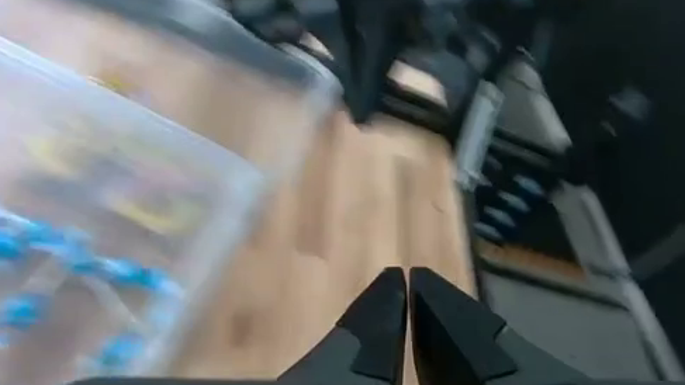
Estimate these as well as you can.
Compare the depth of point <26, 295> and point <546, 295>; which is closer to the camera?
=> Point <26, 295>
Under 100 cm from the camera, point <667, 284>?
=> No
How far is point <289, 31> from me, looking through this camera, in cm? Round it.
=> Approx. 34 cm
